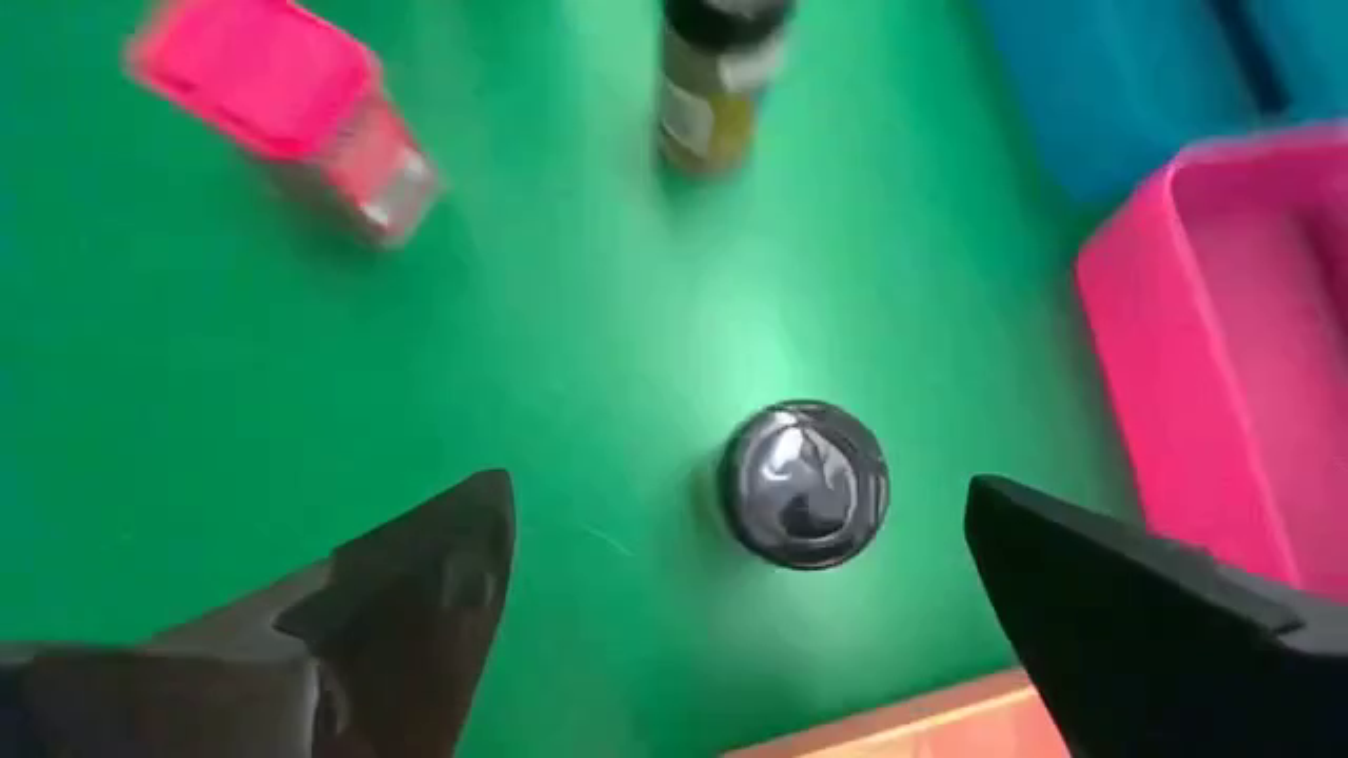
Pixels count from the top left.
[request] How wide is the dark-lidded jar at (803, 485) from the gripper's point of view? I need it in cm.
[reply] Probably around 4.3cm.
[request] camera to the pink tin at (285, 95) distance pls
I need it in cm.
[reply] Its depth is about 21.3cm.
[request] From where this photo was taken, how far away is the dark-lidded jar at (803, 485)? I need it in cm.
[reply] The dark-lidded jar at (803, 485) sits about 17.2cm away.
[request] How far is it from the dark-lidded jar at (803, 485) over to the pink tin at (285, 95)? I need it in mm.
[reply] Just about 198mm.
